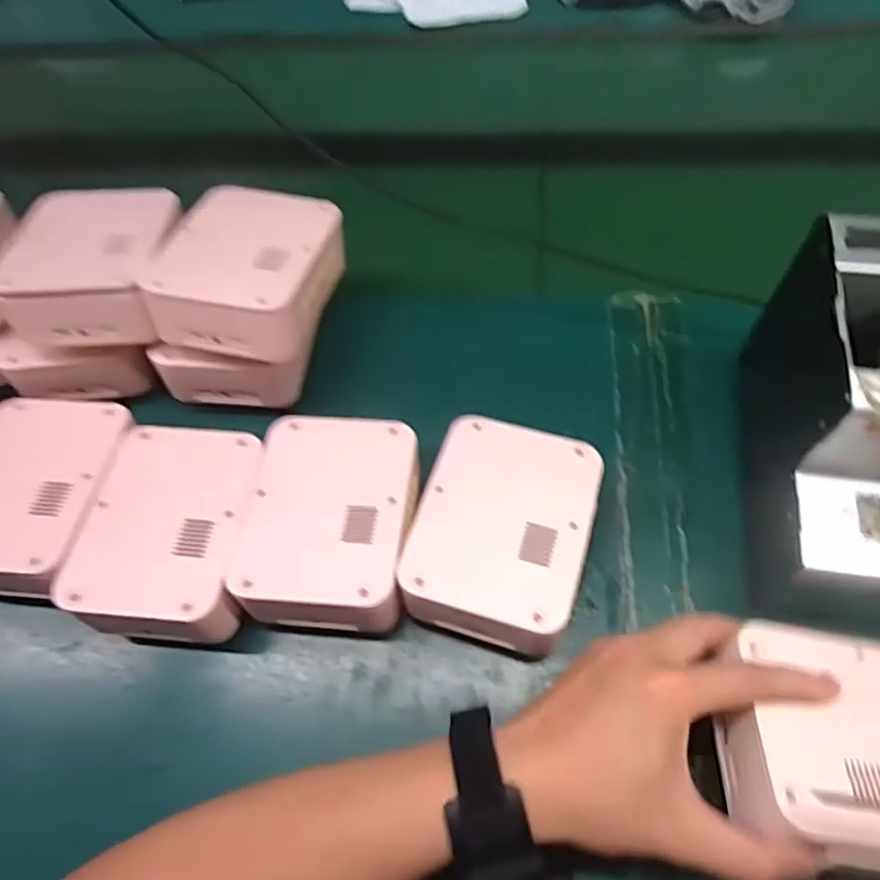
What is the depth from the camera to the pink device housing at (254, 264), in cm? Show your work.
Opposite edges: (140, 275), (342, 274)
Physical span parallel to the image plane ≈ 13.8 cm
Apparent span = √((342 - 140)² + (275 - 274)²) = 202 px
Focal length ≈ 650 px
Depth = focal length × physical span / apparent span = 650 × 13.8 / 202 = 44.4 cm
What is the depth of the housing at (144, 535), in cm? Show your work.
Opposite edges: (169, 427), (141, 639)
Physical span parallel to the image plane ≈ 13.6 cm
Apparent span = √((169 - 141)² + (639 - 427)²) = 214 px
Depth = focal length × physical span / apparent span = 650 × 13.6 / 214 = 41.3 cm
